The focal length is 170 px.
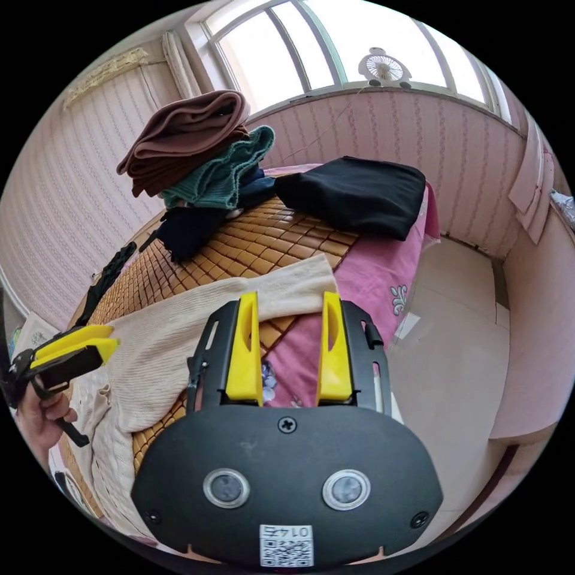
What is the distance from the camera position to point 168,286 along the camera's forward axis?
0.350 m

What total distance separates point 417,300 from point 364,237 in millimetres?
785

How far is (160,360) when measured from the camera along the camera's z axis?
217mm

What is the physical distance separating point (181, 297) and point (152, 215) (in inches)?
74.62

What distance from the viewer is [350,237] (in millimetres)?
261

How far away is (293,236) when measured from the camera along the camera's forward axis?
31.0 centimetres

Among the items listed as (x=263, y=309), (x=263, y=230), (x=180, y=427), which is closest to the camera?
(x=180, y=427)

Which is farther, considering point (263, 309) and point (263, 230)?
point (263, 230)

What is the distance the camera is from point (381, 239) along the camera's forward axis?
9.68 inches

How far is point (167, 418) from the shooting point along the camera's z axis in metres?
0.161

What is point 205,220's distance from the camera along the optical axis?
36.4 centimetres

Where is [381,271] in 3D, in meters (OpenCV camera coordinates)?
(0.135, -0.032, 0.219)

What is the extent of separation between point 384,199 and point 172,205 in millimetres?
487

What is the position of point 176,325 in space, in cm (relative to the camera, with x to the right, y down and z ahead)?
(-19.0, 5.5, 24.7)

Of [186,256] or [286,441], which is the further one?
[186,256]

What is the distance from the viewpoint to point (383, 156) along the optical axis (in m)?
0.799

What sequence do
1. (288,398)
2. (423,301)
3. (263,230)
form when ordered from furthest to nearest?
(423,301) > (263,230) > (288,398)

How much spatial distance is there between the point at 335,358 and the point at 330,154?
1481mm

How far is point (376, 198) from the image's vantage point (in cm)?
23.2

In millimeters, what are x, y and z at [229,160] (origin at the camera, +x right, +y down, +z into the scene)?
(-140, -315, 313)

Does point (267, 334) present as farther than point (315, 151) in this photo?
No

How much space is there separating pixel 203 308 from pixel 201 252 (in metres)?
0.204

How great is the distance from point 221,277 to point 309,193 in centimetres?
23.0
